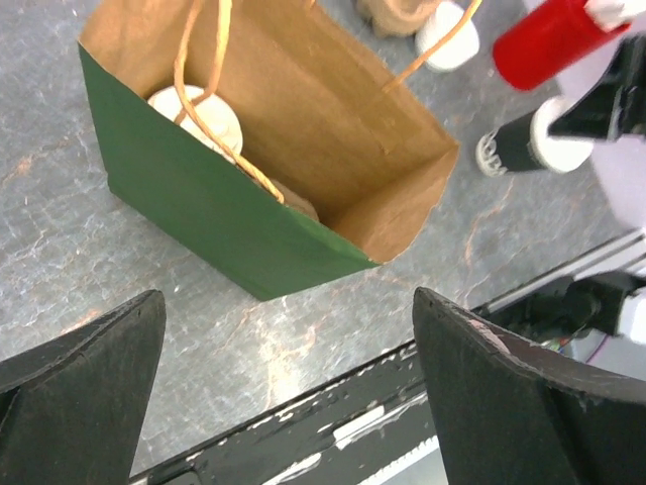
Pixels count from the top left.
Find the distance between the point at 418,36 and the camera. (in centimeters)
65.6 cm
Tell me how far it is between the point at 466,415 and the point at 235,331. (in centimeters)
40.3 cm
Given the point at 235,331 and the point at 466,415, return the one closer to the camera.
The point at 466,415
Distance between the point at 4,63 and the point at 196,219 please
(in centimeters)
30.0 cm
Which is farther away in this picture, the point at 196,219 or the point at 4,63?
The point at 4,63
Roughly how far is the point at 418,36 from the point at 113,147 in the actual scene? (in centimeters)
50.8 cm
